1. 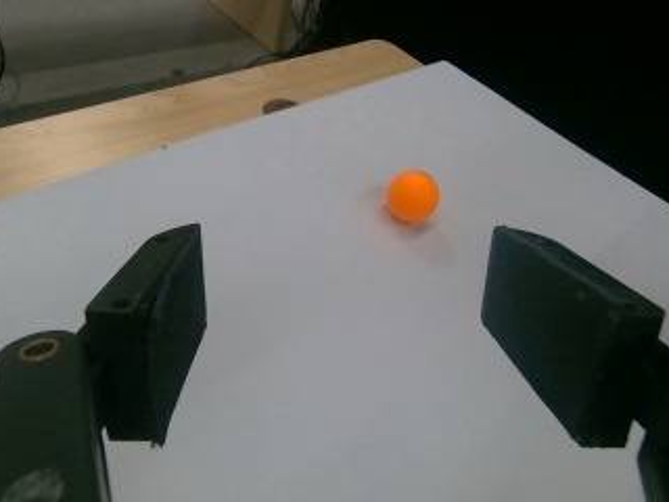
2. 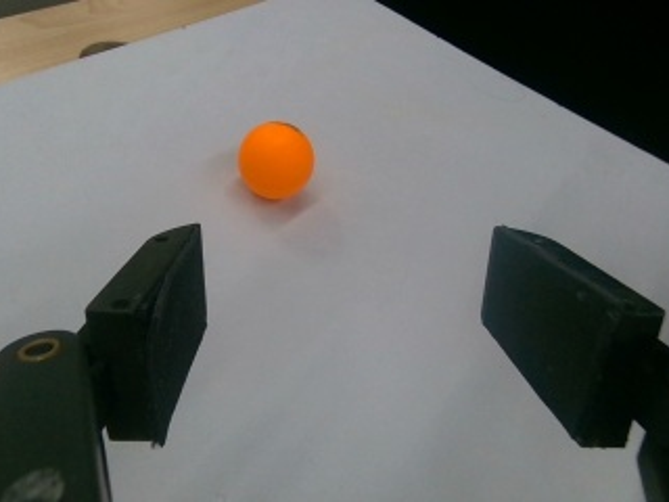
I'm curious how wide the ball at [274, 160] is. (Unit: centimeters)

roughly 4 cm

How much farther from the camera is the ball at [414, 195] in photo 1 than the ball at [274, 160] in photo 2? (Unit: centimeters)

12 cm

